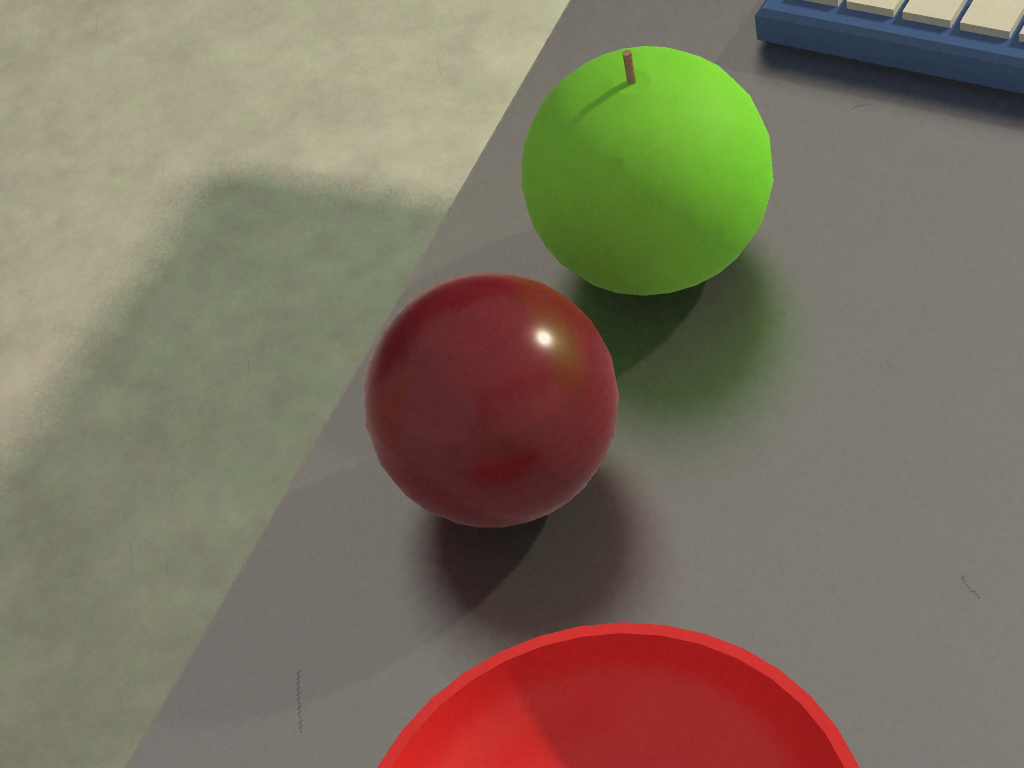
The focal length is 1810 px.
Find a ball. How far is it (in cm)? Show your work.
Location: (491, 400)
Edge pixels: (401, 310), (580, 490)
Apparent span = √((580 - 401)² + (490 - 310)²) = 254 px
Real span ≈ 6.5 cm
Distance from the camera = focal length · real span / apparent span = 1810 · 6.5 / 254 = 46.3 cm
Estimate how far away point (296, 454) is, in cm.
142.8
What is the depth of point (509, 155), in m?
0.590
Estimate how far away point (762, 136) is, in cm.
50.7
